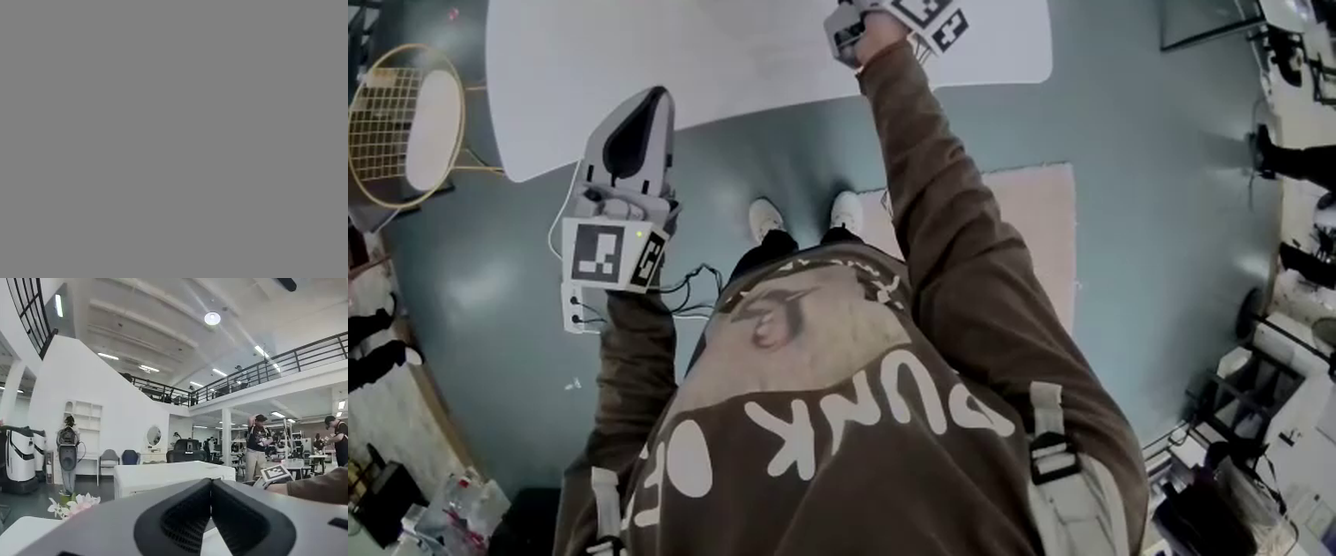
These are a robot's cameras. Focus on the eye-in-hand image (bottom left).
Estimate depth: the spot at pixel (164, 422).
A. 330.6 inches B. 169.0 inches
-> B.
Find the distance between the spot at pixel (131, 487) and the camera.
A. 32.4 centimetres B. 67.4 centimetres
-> A.
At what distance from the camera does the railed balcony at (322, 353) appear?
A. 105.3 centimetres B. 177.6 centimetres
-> B.
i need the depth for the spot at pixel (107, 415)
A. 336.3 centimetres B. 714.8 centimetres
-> A.
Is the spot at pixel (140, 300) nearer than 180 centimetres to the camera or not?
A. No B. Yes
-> A.
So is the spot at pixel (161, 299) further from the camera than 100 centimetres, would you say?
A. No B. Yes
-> B.
